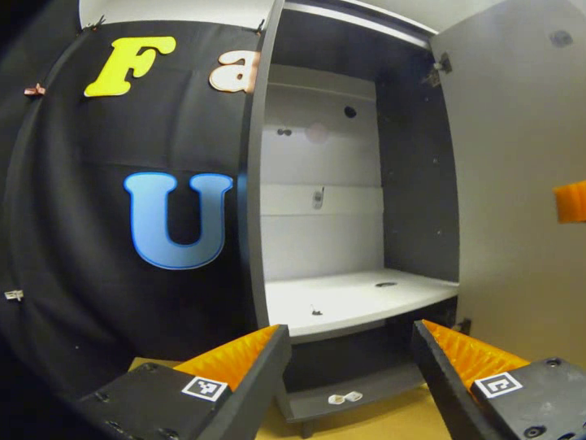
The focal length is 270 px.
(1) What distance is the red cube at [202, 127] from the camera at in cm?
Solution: No red cube in view, so I can't say.
(2) Can you see a cabinet?
Solution: yes
